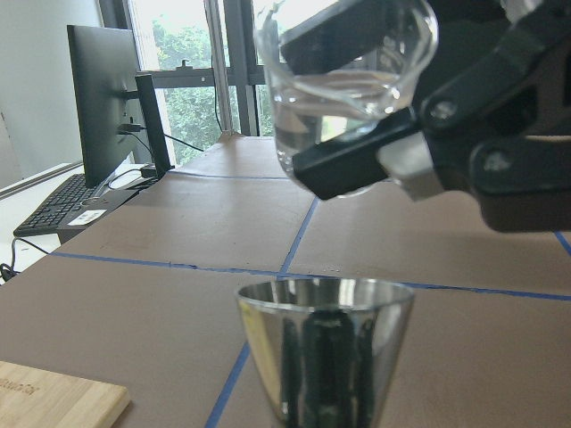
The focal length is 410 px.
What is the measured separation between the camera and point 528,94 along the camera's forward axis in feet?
0.342

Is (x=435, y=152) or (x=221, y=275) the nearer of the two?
(x=435, y=152)

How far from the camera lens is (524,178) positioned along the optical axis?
0.090 metres

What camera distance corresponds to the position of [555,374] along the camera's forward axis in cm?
39.6

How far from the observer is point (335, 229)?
71.2 centimetres

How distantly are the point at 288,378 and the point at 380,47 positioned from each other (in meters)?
0.118

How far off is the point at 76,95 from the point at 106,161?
0.177 m

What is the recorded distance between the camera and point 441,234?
67.0 centimetres

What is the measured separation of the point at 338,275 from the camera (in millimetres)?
579

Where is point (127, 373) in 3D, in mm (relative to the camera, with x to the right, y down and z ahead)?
(-166, 164, 433)

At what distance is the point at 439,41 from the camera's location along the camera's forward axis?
14.0cm

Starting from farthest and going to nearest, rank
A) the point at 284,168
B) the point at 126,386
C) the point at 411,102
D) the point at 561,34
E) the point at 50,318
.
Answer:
the point at 50,318, the point at 126,386, the point at 284,168, the point at 411,102, the point at 561,34

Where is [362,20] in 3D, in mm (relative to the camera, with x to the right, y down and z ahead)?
(23, -60, 127)

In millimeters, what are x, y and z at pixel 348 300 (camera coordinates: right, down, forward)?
(33, 44, 216)

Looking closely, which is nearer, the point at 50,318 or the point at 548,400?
the point at 548,400

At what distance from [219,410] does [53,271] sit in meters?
0.400

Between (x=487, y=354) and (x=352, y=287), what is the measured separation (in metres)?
0.282

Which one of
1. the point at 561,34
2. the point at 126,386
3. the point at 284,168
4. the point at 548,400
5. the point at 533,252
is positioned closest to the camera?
the point at 561,34

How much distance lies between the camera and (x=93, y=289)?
1.912ft

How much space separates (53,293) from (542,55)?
0.634 m

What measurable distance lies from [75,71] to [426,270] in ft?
2.377

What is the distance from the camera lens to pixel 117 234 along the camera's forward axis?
739 mm

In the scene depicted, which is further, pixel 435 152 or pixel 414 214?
pixel 414 214
